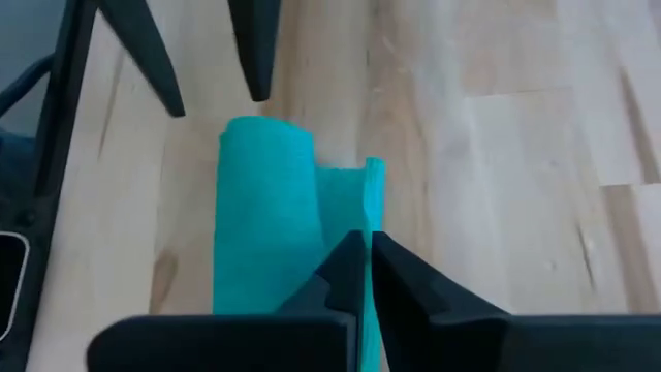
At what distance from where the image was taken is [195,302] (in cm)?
13.5

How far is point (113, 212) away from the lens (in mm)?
151

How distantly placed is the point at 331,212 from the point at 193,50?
0.371 ft

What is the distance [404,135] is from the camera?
140 mm

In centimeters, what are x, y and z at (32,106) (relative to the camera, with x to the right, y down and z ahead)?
(-15.4, -4.1, 16.7)

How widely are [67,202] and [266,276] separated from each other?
4.37 inches

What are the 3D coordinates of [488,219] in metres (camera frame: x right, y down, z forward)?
(0.057, 0.012, 0.126)

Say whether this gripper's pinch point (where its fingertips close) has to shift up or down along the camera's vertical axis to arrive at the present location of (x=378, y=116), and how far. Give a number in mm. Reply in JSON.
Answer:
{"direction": "up", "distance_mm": 49}

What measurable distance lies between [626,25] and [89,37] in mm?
260

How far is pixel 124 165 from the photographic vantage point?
0.157 m

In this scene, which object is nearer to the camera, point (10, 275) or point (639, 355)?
point (639, 355)

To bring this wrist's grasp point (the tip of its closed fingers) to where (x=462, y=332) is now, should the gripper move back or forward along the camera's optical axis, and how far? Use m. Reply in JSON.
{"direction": "back", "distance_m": 0.064}

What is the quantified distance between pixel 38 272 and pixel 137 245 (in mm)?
45

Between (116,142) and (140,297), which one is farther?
(116,142)

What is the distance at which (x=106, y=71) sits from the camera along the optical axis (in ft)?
0.568

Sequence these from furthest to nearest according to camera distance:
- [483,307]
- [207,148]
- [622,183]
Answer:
[207,148]
[622,183]
[483,307]

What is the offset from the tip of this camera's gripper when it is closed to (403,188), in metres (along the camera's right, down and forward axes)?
(0.016, -0.018, 0.025)

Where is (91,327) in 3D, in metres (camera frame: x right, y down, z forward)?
(-0.103, 0.059, 0.139)

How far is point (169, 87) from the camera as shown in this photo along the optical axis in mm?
102

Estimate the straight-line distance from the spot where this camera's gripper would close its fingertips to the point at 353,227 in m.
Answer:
0.016

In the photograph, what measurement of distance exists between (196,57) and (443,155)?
0.129 meters

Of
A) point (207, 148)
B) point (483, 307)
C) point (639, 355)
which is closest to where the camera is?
point (639, 355)

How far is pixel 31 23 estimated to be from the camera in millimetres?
190

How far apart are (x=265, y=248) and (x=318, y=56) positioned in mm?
92

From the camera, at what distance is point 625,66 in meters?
0.133

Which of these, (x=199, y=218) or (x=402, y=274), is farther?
(x=199, y=218)

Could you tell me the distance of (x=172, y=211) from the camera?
0.482ft
